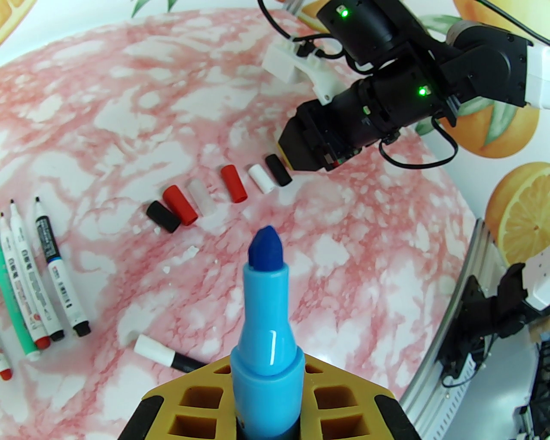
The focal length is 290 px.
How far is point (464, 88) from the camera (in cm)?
15.2
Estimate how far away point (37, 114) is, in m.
0.23
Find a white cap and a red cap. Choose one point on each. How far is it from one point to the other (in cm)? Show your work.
White cap: at (258, 175), depth ≈ 30.4 cm
Red cap: at (230, 175), depth ≈ 28.9 cm
Gap in the image plane ≈ 2.9 cm
Depth gap = 30.4 - 28.9 = 1.5 cm
Distance = √(gap in the image plane² + depth gap²) = √(2.9² + 1.5²) = 3.3 cm
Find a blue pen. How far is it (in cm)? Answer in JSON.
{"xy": [268, 362], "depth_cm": 4.7}
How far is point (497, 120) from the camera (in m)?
0.43
